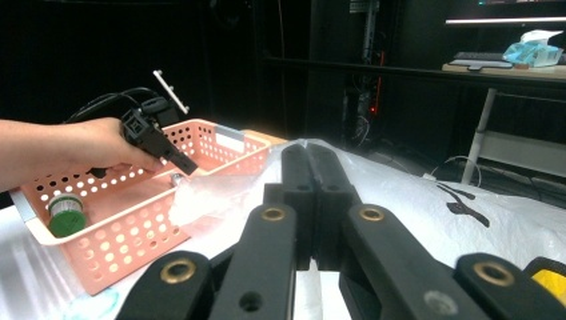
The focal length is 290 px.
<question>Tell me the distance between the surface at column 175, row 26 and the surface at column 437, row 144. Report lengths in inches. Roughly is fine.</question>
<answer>Estimated: 61in.</answer>
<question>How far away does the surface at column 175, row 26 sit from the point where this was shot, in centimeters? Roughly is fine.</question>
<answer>129cm or so.</answer>
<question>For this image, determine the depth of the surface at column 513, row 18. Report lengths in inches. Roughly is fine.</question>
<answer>Estimated at 48in.</answer>
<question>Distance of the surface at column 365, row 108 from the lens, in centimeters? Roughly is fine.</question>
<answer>207cm or so.</answer>
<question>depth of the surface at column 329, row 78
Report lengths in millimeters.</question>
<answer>Estimated at 1635mm.</answer>
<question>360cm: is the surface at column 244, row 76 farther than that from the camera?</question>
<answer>no</answer>
